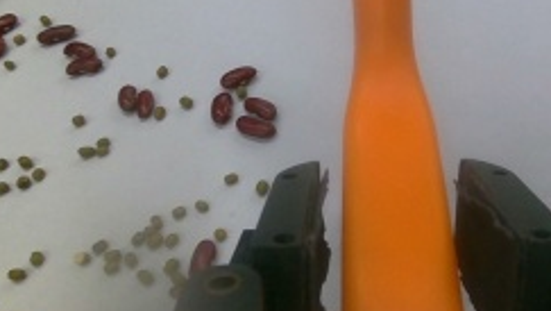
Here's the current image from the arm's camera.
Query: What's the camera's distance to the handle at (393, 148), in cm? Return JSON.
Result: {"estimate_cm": 8.7}
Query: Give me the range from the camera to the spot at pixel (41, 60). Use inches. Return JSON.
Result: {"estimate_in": 9.9}
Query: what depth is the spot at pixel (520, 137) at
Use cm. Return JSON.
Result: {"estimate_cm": 18.2}
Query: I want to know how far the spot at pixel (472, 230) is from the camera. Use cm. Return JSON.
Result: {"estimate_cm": 8.2}
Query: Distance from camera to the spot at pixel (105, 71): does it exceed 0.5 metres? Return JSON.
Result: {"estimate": false}
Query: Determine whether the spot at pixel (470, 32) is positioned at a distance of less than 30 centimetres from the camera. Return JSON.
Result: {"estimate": true}
